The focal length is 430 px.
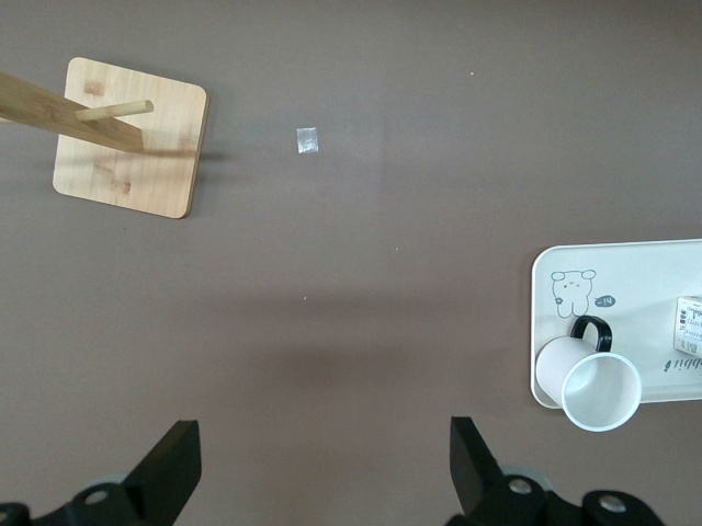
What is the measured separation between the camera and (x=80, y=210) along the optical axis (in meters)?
0.516

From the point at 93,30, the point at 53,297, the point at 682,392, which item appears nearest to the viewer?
the point at 93,30

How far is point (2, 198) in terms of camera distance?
0.511m

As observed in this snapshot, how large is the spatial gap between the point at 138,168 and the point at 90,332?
0.218 metres

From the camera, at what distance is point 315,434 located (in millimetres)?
564

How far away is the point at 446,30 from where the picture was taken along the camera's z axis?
1.656 feet

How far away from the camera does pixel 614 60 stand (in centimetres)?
51.6

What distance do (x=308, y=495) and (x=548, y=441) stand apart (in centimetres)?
33.7

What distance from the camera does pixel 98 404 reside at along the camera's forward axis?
1.797 feet

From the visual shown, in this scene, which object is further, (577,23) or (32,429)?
(32,429)

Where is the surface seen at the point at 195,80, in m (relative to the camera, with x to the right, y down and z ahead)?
(-0.188, -0.222, 0.501)

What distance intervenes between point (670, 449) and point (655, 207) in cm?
33.9

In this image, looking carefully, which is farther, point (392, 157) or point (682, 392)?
point (682, 392)

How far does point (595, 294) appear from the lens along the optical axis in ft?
1.816

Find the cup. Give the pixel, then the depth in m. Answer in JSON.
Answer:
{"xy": [598, 386], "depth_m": 0.540}

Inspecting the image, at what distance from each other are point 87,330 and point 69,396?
0.092m

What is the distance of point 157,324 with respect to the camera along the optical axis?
0.537 m

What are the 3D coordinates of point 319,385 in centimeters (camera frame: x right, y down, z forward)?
(-4.5, 15.4, 55.6)
